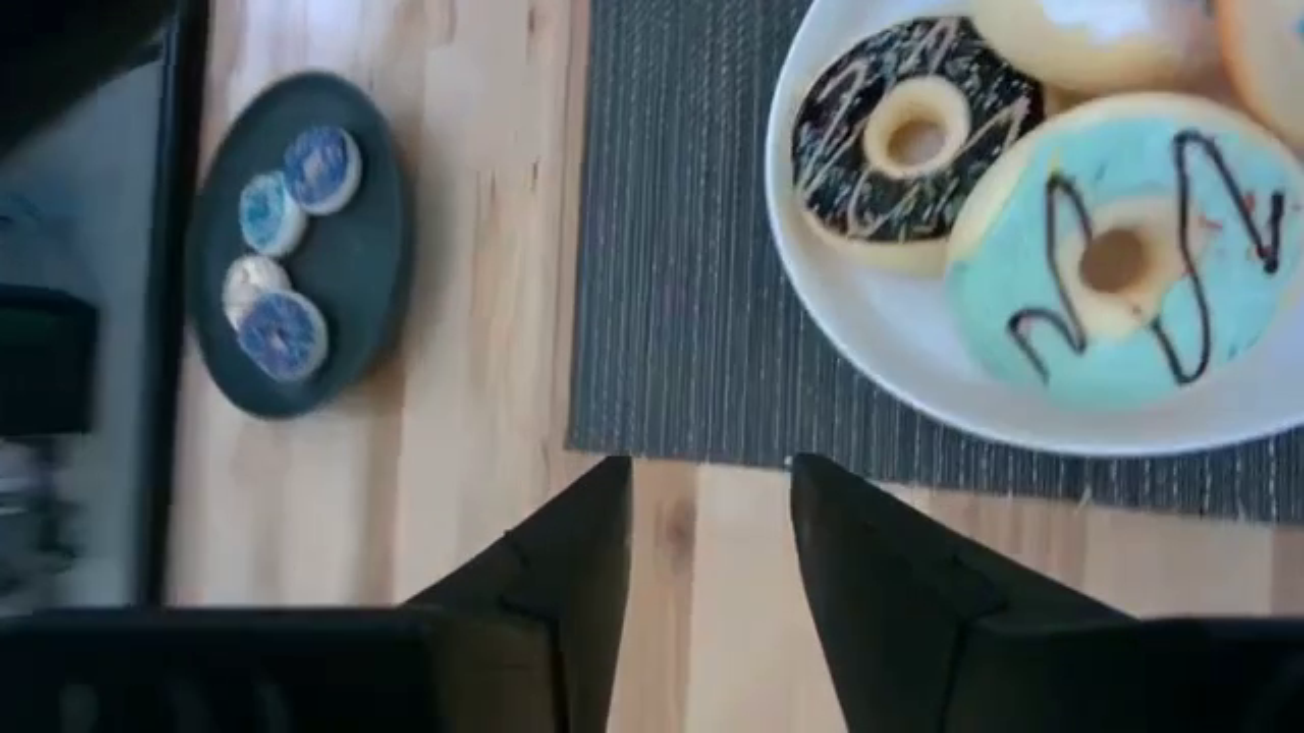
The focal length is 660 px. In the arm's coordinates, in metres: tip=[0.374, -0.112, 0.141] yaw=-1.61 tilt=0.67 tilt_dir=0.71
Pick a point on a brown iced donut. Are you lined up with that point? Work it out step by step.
Brown iced donut: at (917, 110)
Spot straight below the gripper: (876, 471)
Error right in the image ≈ 0.025 m
Error up in the image ≈ 0.109 m
Image right, in the arm's axes = (cos(yaw), sin(yaw)) = (cos(-1.61), sin(-1.61)) = (-0.039, -0.999)
Image up, in the arm's axes = (-sin(yaw), cos(yaw)) = (0.999, -0.039)
Move = error right × image right + error up × image up = 0.025 × (-0.039, -0.999) + 0.109 × (0.999, -0.039) = (0.108, -0.029) m
Goal = tip + move = (0.374, -0.112) + (0.108, -0.029) = (0.482, -0.141) m
Length of the move = √(0.108² + (-0.029)²) = 0.112 m
Lined up (within 0.02 m)? 0.112 ≥ 0.02, so no
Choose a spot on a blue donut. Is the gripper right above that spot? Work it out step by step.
Blue donut: at (1089, 345)
Spot straight below the gripper: (876, 471)
Error right in the image ≈ 0.063 m
Error up in the image ≈ 0.033 m
Image right, in the arm's axes = (cos(yaw), sin(yaw)) = (cos(-1.61), sin(-1.61)) = (-0.039, -0.999)
Image up, in the arm's axes = (-sin(yaw), cos(yaw)) = (0.999, -0.039)
Move = error right × image right + error up × image up = 0.063 × (-0.039, -0.999) + 0.033 × (0.999, -0.039) = (0.031, -0.064) m
Goal = tip + move = (0.374, -0.112) + (0.031, -0.064) = (0.405, -0.176) m
Length of the move = √(0.031² + (-0.064)²) = 0.071 m
Lined up (within 0.02 m)? 0.071 ≥ 0.02, so no
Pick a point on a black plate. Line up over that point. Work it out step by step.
Black plate: at (347, 265)
Spot straight below the gripper: (876, 471)
Error right in the image ≈ -0.280 m
Error up in the image ≈ 0.112 m
Image right, in the arm's axes = (cos(yaw), sin(yaw)) = (cos(-1.61), sin(-1.61)) = (-0.039, -0.999)
Image up, in the arm's axes = (-sin(yaw), cos(yaw)) = (0.999, -0.039)
Move = error right × image right + error up × image up = -0.280 × (-0.039, -0.999) + 0.112 × (0.999, -0.039) = (0.123, 0.275) m
Goal = tip + move = (0.374, -0.112) + (0.123, 0.275) = (0.497, 0.163) m
Length of the move = √(0.123² + 0.275²) = 0.301 m
Already lined up (within 0.02 m)? 0.301 ≥ 0.02, so no
